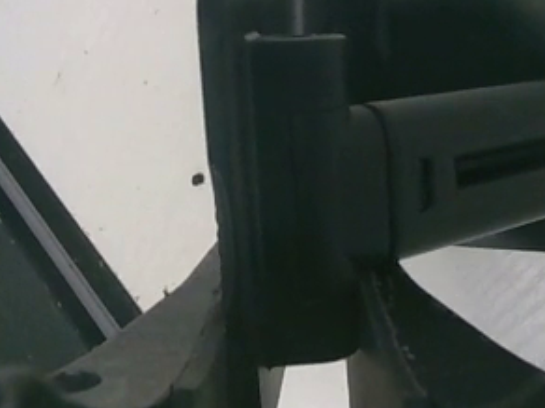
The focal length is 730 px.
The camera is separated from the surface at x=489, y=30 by 0.172 metres.
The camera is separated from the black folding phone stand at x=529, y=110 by 0.126 metres.
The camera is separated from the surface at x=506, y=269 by 0.199 metres.
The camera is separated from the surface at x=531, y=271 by 0.194 metres.
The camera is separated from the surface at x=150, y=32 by 0.272 metres.
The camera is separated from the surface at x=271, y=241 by 0.100 metres.
